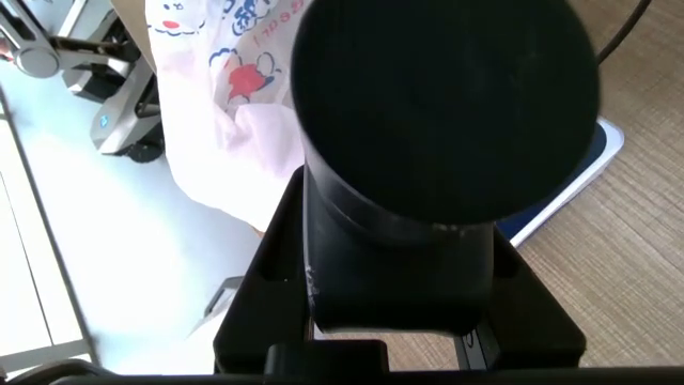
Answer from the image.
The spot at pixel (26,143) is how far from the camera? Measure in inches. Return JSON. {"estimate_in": 90.0}
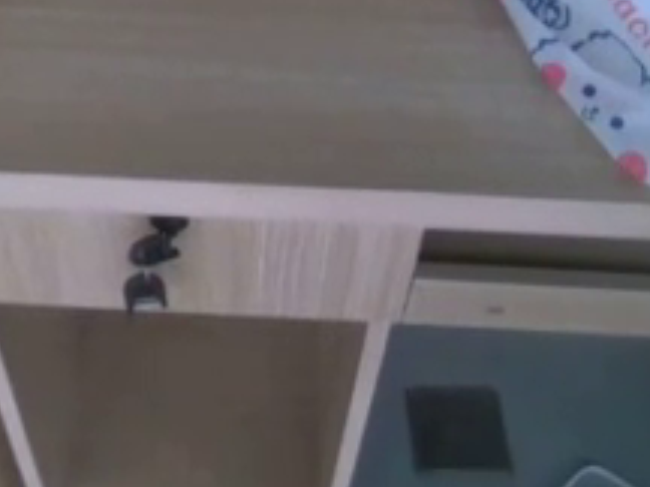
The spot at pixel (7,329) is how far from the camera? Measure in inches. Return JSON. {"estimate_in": 26.9}
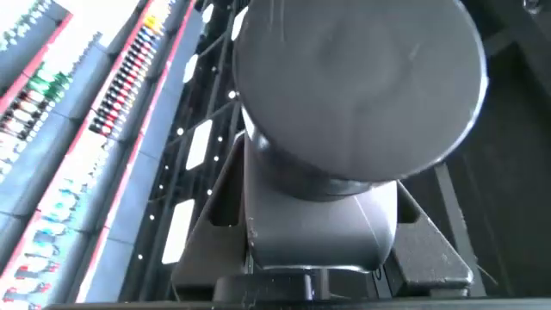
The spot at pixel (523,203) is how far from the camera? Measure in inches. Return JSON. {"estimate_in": 83.8}
